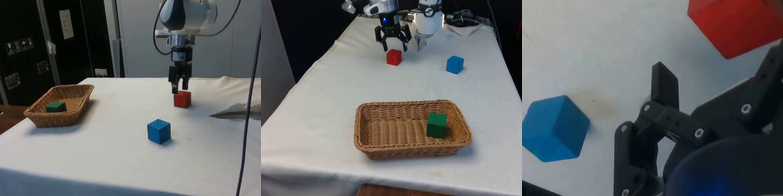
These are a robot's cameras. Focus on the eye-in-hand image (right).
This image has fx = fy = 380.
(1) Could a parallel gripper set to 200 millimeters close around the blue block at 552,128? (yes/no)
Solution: yes
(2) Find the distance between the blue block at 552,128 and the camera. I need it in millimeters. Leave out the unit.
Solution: 383
